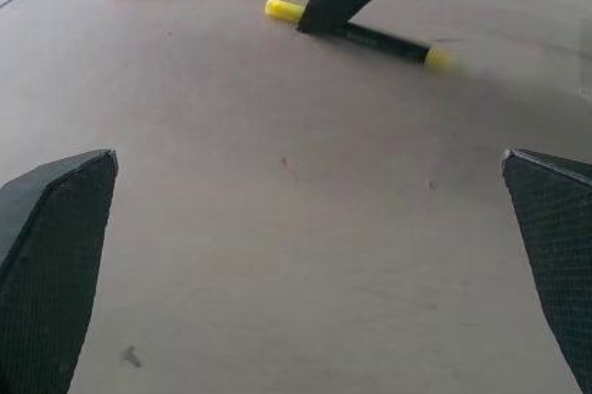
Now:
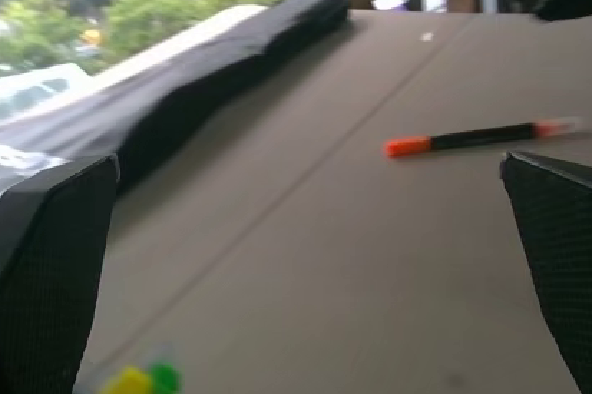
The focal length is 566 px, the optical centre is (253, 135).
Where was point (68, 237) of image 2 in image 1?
on the gripper
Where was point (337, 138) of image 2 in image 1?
out of view
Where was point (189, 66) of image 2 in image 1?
out of view
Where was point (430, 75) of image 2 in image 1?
out of view
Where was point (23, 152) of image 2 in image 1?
out of view
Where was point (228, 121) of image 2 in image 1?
out of view
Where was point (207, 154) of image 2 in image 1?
out of view
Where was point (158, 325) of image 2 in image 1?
out of view
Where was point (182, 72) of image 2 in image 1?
out of view
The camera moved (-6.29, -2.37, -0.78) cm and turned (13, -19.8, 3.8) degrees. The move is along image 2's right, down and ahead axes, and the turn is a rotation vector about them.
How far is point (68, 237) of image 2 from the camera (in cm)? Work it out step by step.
In image 1: it moves with the camera, so can't triangulate
Depth ≈ 7.7 cm
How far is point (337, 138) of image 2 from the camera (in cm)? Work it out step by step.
In image 1: out of view, so can't triangulate
Depth ≈ 45.8 cm
